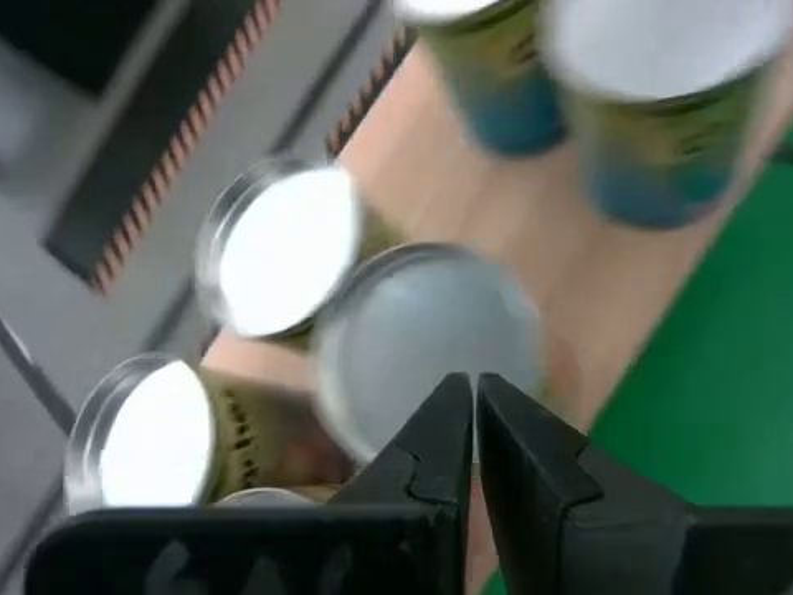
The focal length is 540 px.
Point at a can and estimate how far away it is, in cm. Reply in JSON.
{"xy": [293, 230], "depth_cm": 18.8}
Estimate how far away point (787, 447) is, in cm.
31.6
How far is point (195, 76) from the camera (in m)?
1.903
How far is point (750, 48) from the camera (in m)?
0.142
